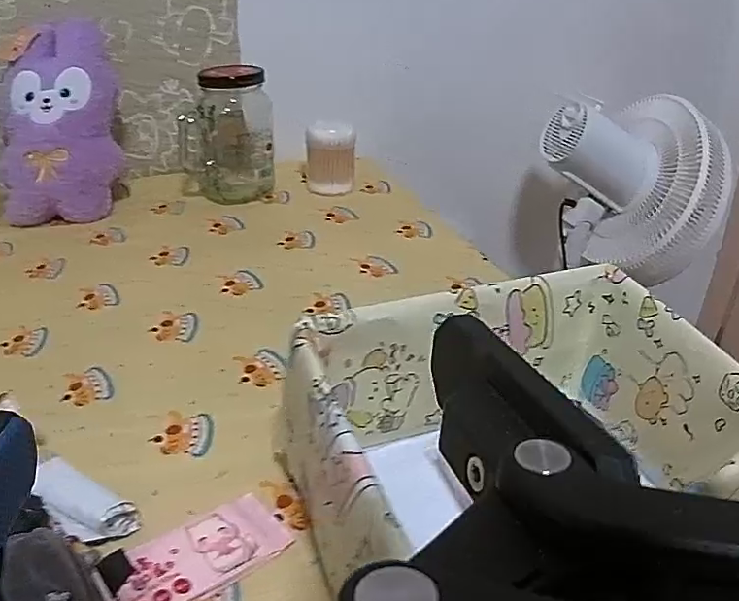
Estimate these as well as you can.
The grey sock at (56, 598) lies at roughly 18.9 centimeters from the camera.
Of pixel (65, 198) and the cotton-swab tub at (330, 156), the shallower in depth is pixel (65, 198).
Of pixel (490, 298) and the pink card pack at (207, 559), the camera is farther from pixel (490, 298).
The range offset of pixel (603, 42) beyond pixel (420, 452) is 55.1 centimeters.
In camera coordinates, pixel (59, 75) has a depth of 53.6 centimeters.
